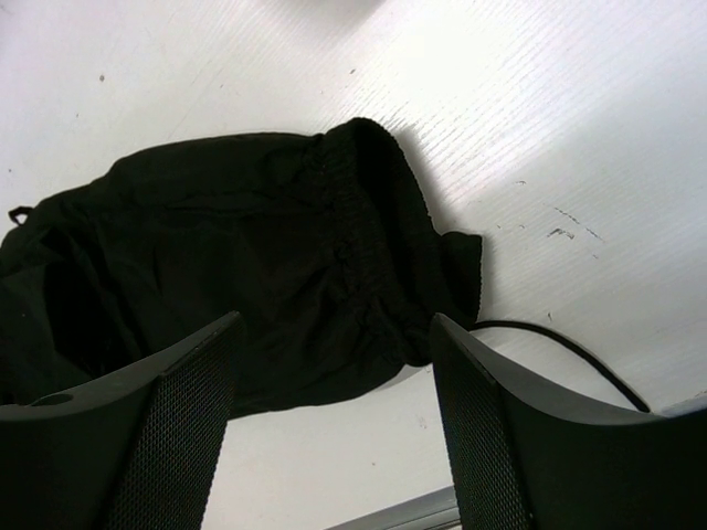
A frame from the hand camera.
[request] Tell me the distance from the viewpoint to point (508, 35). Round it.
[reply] Looks like 0.26 meters.
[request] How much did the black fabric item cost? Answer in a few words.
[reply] Can't tell from the photo.
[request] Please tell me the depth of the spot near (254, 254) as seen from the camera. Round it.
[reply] I'd say 0.32 meters.
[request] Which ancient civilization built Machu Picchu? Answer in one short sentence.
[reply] The Inca built Machu Picchu.
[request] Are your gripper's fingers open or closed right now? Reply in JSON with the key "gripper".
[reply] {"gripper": "open"}
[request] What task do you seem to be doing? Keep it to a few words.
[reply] Probably handling or picking up fabric.
